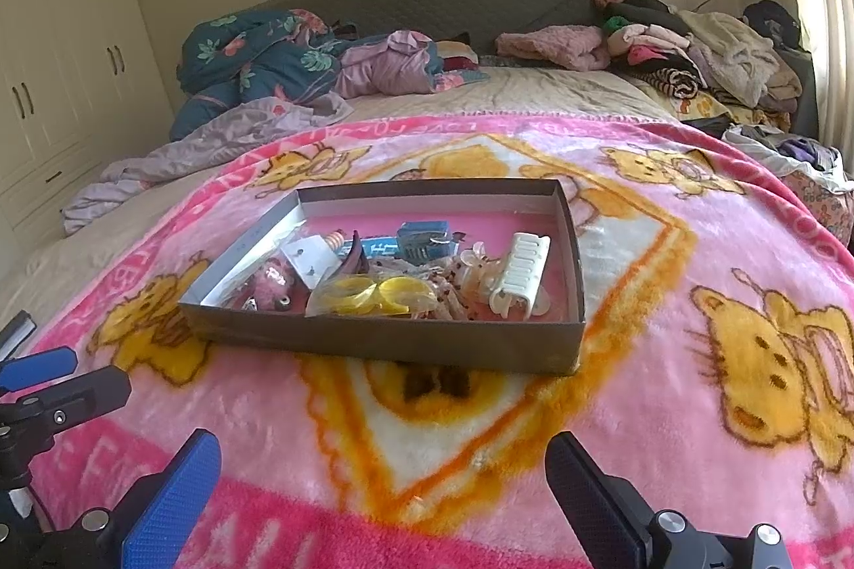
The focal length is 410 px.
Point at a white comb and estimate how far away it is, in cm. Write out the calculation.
Location: (521, 273)
Endpoints: (501, 271), (541, 281)
Size in the image = √((541 − 501)² + (281 − 271)²) = 41 px
Actual size ≈ 2.7 cm
Depth = focal length × actual size / size in the image = 410 × 2.7 / 41 = 27.0 cm
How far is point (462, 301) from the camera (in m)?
0.270
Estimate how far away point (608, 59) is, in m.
1.247
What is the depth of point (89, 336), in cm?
38.8
